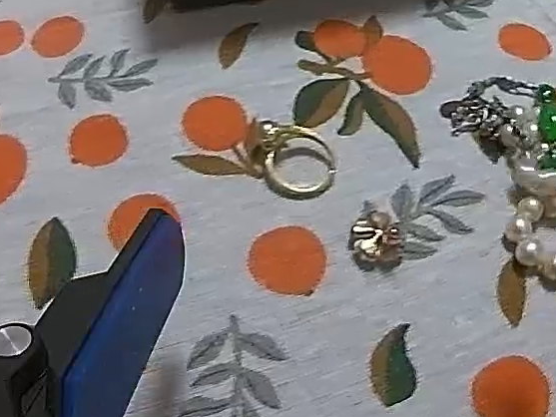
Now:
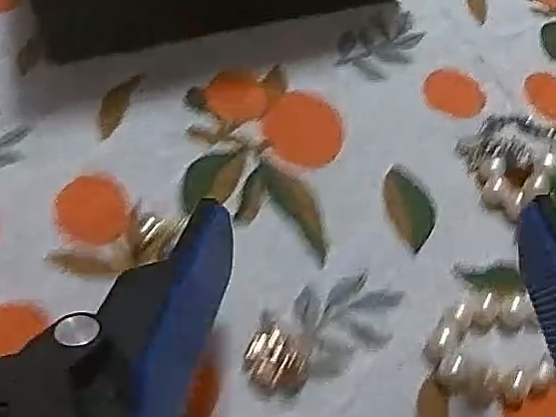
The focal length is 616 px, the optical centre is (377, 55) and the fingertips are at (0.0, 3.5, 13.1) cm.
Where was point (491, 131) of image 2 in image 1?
out of view
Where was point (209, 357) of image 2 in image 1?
[318, 237]
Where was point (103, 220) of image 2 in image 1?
[226, 130]
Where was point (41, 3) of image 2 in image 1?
out of view
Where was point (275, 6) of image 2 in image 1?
out of view
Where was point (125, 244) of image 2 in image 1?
[244, 149]
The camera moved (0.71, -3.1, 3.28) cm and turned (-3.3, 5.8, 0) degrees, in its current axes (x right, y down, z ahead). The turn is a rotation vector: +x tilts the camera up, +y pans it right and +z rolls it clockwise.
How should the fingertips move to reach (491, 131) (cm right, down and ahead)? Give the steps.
Same point in image 1: out of view, so can't triangulate
Estimated depth ≈ 19.5 cm
Right of the camera = (x − centre x) × depth / focal length = (491 − 377) × 19.5 / 616 = 3.6 cm
Down from the camera = (y − centre y) × depth / focal length = (131 − 55) × 19.5 / 616 = 2.4 cm
From the fingertips = (right, down, depth) − fingertips = (3.6, 2.4, 19.5) − (0.0, 3.5, 13.1) = (3.6, -1.1, 6.4) cm
Would the fingertips close on that exact spot? no
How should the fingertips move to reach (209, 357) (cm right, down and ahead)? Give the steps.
Same point in image 1: (318, 237)
Lens distortion: too large to triangulate
Estimated depth ≈ 13.0 cm
Right of the camera ≈ -4.0 cm
Down from the camera ≈ 7.2 cm
From the fingertips = (right, down, depth) − fingertips = (-4.0, 7.2, 13.0) − (0.0, 3.5, 13.1) = (-4.0, 3.7, -0.1) cm
Would the fingertips close on that exact spot? no
